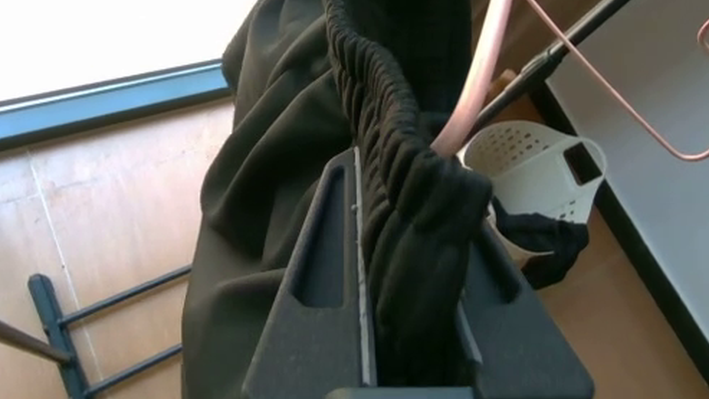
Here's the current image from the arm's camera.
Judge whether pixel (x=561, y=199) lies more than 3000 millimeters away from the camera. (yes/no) no
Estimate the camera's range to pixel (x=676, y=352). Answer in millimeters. It's roughly 1591 millimeters from the lens.
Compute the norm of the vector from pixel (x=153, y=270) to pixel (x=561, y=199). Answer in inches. Best guess: 45.7 inches.
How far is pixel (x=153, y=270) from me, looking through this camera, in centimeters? It's about 118.7 centimeters away.
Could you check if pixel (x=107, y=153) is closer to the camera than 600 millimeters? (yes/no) no
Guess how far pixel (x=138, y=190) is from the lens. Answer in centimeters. I'd estimate 124.8 centimeters.
